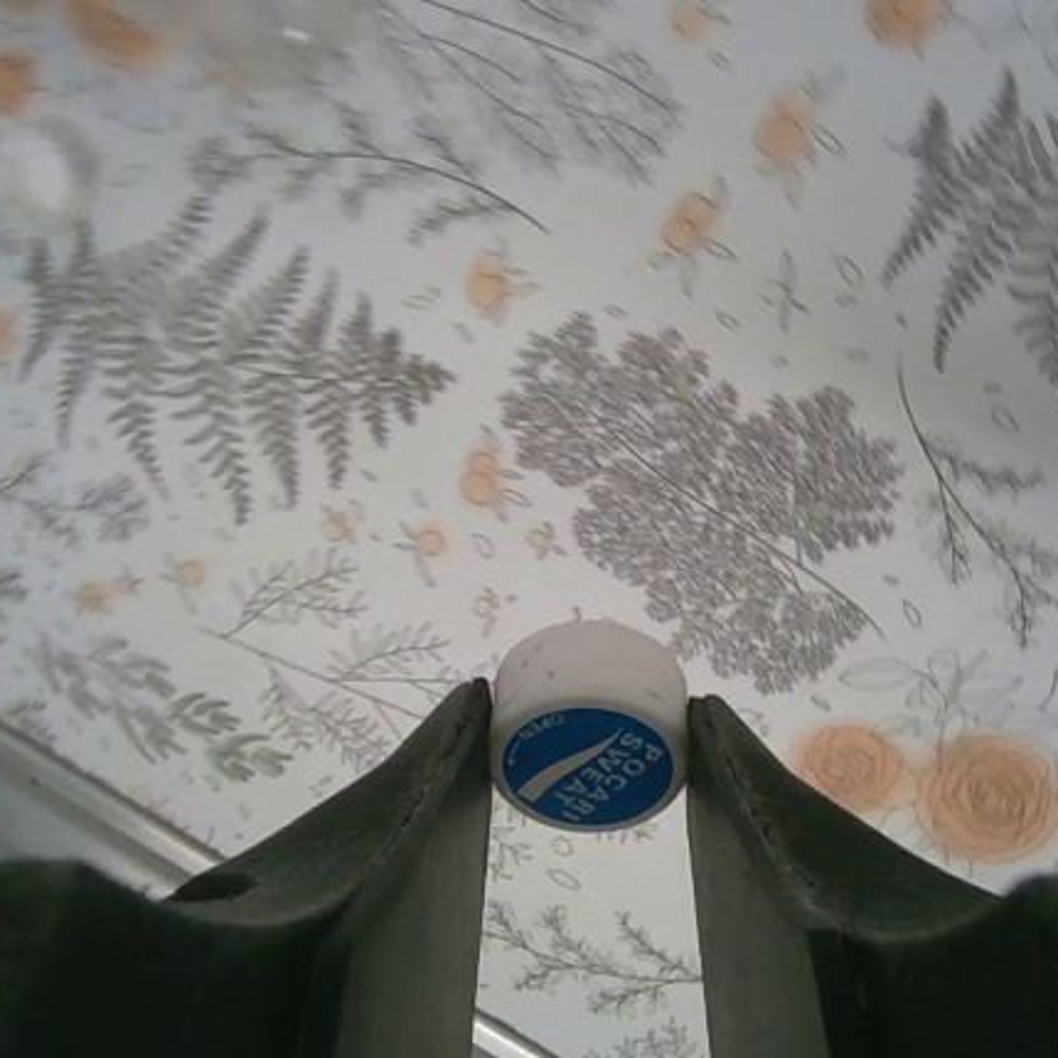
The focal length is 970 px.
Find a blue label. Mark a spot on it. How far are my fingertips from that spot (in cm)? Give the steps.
Where the fingertips would meet: at (591, 711), depth ≈ 14.9 cm
Blue label: at (589, 768), depth ≈ 13.8 cm
Forward = object depth - fingertip depth = 13.8 - 14.9 = -1.1 cm
Right of the fingertips ≈ 0.0 cm
Down from the fingertips ≈ 0.7 cm
Total distance = sqrt(forward^2 + right^2 + down^2) = sqrt((-1.1)^2 + 0.0^2 + 0.7^2) = 1.3 cm
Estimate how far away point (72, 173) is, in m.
0.32
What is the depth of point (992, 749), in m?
0.28
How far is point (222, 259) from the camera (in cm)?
31.1
